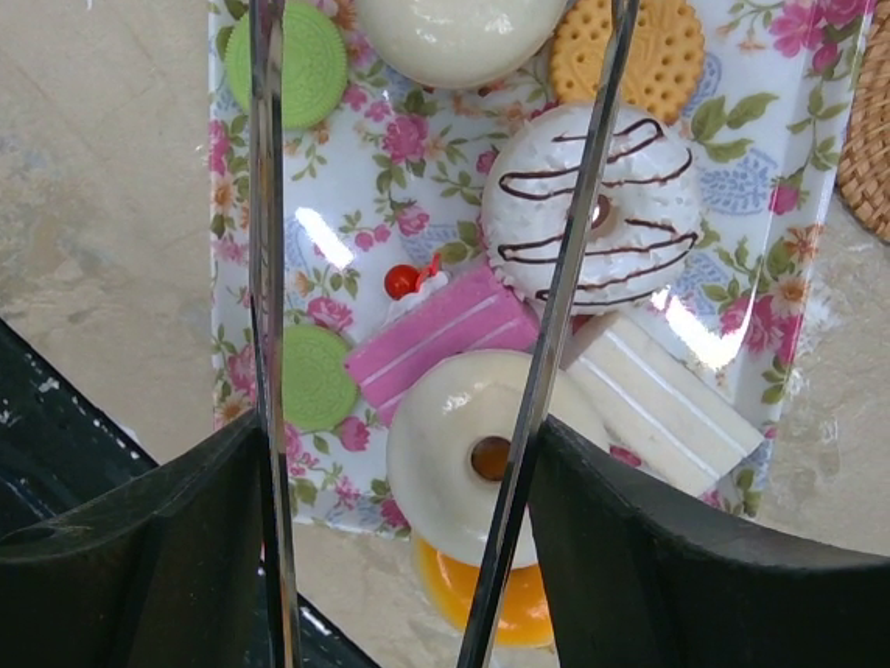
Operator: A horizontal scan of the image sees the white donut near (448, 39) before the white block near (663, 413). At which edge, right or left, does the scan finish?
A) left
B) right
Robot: B) right
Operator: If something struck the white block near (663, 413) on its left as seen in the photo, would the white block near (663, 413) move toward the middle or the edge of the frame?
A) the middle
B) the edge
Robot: B) the edge
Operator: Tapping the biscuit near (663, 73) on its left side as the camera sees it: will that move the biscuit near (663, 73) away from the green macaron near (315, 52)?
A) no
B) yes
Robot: B) yes
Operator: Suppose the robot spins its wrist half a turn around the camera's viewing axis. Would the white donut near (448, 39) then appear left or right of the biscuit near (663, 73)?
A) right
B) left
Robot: A) right
